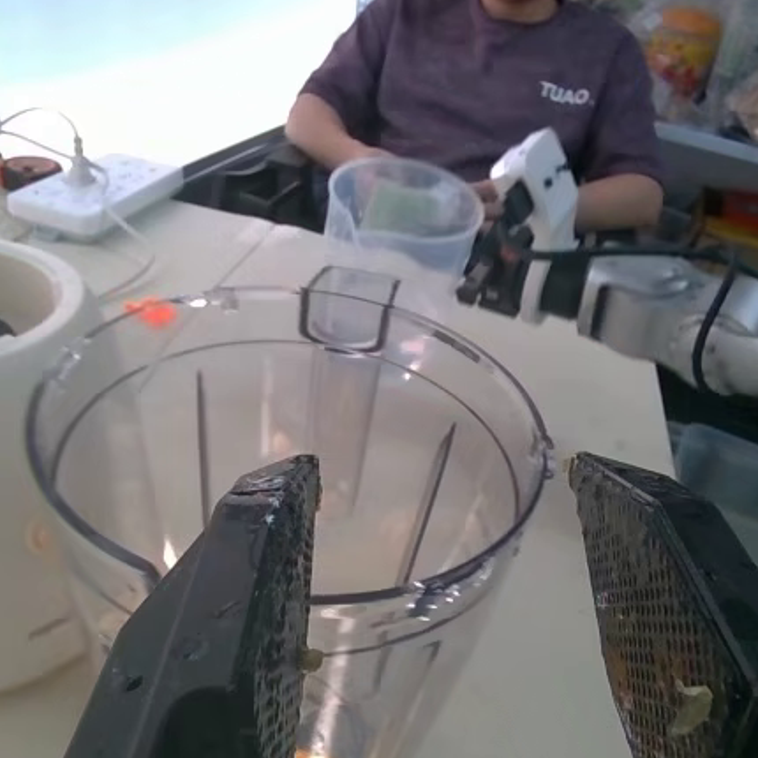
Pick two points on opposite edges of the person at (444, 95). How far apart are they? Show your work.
True size: about 53.3 cm
Opposite edges: (309, 75), (654, 126)
Size in the image = sqrt((654 - 309)^2 + (126 - 75)^2) = 349 px
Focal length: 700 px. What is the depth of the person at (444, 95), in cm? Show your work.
Distance = focal length * true size / size in the image = 700 * 53.3 / 349 = 106.9 cm
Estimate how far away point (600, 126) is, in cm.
103.9
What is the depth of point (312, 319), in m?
0.238
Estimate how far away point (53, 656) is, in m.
0.286
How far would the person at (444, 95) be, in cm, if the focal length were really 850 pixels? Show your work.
Distance = focal length * true size / size in the image = 850 * 53.3 / 349 = 129.8 cm
